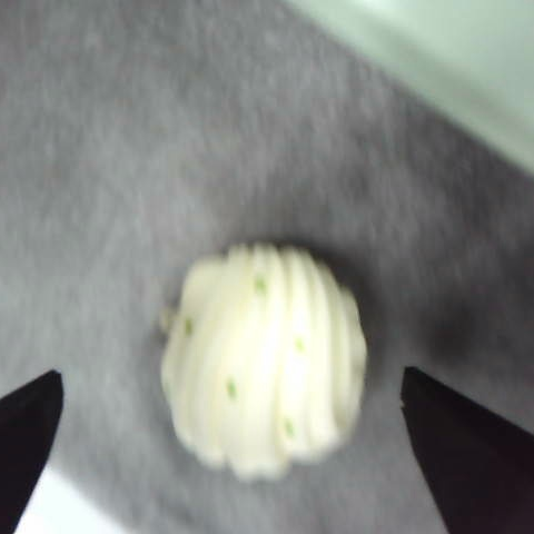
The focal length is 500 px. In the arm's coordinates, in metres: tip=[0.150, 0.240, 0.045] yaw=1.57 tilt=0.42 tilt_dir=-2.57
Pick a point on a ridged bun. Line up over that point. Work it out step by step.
Ridged bun: at (264, 358)
Going straight down, the gripper lands at: (234, 385)
Error right in the image ≈ 0.009 m
Error up in the image ≈ 0.009 m
Image right, in the arm's axes = (cos(yaw), sin(yaw)) = (cos(1.57), sin(1.57)) = (0.001, 1.000)
Image up, in the arm's axes = (-sin(yaw), cos(yaw)) = (-1.000, 0.001)
Move = error right × image right + error up × image up = 0.009 × (0.001, 1.000) + 0.009 × (-1.000, 0.001) = (-0.009, 0.009) m
Goal = tip + move = (0.150, 0.240) + (-0.009, 0.009) = (0.141, 0.249) m
Distance to move = √((-0.009)² + 0.009²) = 0.013 m
Lined up to begin with (within 0.02 m)? 0.013 < 0.02, so yes
